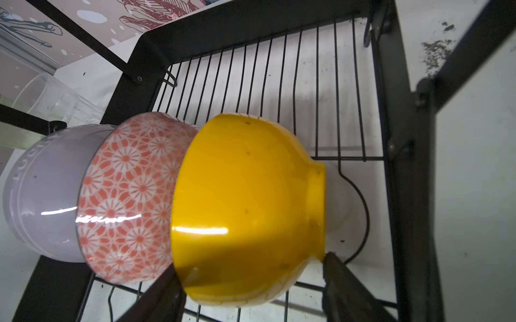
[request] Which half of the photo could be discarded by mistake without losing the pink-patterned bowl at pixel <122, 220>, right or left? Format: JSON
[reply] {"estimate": "right"}
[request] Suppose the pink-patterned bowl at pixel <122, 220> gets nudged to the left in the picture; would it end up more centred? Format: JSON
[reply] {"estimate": "no"}
